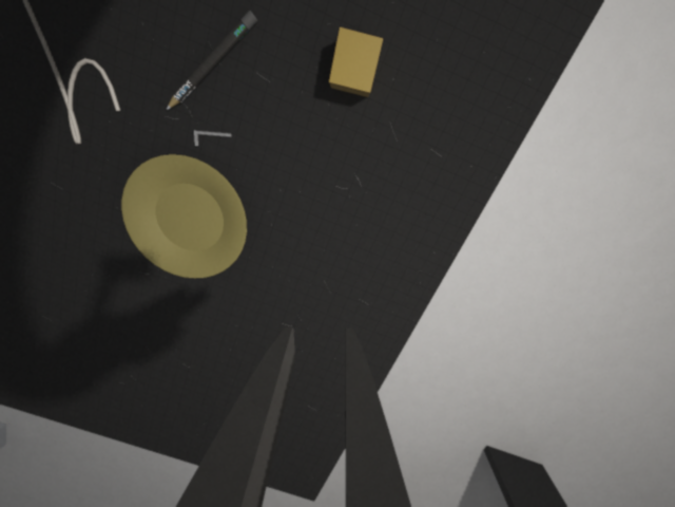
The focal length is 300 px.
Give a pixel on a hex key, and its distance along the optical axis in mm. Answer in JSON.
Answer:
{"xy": [209, 133], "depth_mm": 373}

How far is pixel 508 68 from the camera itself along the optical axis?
1.111ft

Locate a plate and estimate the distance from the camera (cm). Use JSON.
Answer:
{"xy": [184, 216], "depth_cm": 41.0}

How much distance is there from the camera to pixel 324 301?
0.450 meters

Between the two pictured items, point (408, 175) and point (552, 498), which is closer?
point (408, 175)

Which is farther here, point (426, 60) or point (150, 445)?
point (150, 445)

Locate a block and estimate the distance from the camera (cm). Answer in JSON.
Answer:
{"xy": [354, 61], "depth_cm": 31.3}

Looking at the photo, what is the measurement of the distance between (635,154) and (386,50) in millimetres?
1357

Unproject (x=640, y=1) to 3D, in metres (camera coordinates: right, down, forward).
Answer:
(0.999, -0.829, 0.984)

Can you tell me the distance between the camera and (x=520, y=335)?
1431mm

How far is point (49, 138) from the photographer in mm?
387

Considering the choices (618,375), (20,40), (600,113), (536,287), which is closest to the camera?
(20,40)

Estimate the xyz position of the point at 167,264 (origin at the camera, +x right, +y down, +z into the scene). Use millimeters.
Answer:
(-242, 16, 424)

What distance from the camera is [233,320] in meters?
0.469

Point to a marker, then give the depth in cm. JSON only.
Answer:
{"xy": [213, 58], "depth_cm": 33.8}

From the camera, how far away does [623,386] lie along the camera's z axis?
1.505 metres

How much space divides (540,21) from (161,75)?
432mm

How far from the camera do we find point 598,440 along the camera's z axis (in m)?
1.635

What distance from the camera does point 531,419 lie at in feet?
5.265

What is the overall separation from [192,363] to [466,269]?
1170 mm

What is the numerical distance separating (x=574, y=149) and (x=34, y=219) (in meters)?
1.559
